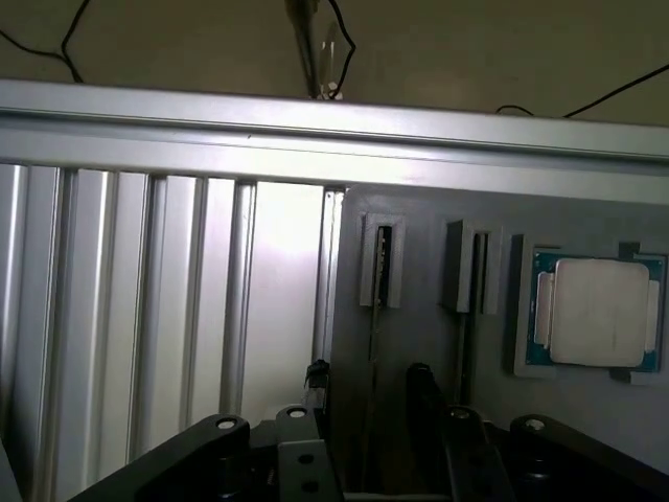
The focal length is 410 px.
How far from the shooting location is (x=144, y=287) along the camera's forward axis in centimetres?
18.1

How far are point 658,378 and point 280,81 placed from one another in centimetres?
103.1

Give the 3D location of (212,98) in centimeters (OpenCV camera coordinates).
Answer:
(-5.3, -6.9, 17.9)

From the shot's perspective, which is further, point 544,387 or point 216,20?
point 216,20

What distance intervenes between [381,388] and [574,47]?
4.009 feet

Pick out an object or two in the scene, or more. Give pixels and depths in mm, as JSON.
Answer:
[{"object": "grey parts fixture", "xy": [418, 345], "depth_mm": 174}, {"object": "ram", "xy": [382, 265], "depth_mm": 152}, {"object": "square processor chip", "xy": [597, 311], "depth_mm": 160}]

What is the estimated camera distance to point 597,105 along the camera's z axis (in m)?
1.052

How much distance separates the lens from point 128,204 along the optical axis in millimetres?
180

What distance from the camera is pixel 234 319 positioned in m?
0.182

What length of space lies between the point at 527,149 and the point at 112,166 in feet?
0.601

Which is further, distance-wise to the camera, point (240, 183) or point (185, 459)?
point (240, 183)

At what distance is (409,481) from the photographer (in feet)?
0.565

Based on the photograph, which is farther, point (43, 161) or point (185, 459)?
point (43, 161)

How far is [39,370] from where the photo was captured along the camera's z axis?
0.589 ft

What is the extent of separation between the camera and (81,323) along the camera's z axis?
0.180 meters

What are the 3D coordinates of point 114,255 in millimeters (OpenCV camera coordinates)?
(-97, 0, 180)

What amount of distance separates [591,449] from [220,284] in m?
0.143

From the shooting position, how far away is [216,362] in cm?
18.0
